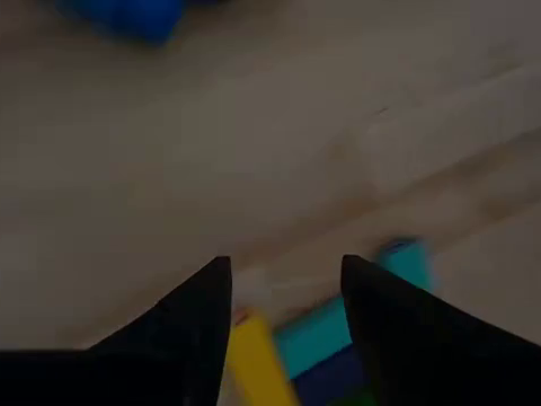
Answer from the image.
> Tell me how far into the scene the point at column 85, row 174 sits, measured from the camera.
169 mm.
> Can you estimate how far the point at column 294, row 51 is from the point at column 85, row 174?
125 mm.
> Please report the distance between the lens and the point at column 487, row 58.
241 mm.
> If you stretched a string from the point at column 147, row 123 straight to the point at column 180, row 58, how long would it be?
36 mm.
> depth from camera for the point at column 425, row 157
233 mm.
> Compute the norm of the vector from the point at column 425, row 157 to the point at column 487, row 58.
79 mm.
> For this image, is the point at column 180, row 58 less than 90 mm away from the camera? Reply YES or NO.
NO.
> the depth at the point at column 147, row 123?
176 mm.
